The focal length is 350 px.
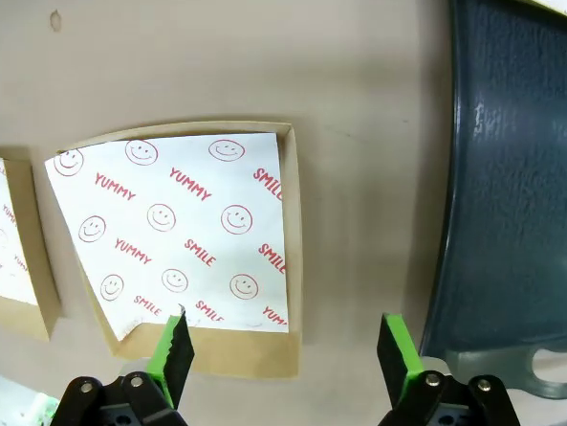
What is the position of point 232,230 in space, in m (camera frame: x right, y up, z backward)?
(-0.029, -0.010, -0.196)

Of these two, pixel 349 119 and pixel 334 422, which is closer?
pixel 349 119

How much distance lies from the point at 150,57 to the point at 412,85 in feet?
0.46

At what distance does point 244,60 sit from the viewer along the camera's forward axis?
16.6 centimetres

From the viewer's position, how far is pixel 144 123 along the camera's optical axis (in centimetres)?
18.2

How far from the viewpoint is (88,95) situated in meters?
0.18

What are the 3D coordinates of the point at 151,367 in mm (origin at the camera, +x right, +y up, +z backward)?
(-42, -49, -98)

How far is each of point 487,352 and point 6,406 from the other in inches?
27.90

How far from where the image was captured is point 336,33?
6.16 inches

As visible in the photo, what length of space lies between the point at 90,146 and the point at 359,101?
0.14m

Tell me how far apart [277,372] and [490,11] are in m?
0.24

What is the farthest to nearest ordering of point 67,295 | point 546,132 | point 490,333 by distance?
point 67,295 > point 490,333 > point 546,132

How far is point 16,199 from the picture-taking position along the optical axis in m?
0.18

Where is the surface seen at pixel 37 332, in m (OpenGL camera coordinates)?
(-0.196, -0.093, -0.216)

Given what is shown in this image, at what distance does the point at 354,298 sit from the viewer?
201mm

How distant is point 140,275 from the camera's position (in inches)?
8.19

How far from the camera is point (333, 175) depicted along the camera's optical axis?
0.18 m

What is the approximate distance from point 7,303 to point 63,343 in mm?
69

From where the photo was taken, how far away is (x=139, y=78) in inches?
6.86

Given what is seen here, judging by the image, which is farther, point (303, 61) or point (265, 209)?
point (265, 209)

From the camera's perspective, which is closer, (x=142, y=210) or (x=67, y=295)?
(x=142, y=210)

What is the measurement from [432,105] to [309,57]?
6.7 cm

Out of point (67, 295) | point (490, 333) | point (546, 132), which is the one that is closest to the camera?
point (546, 132)
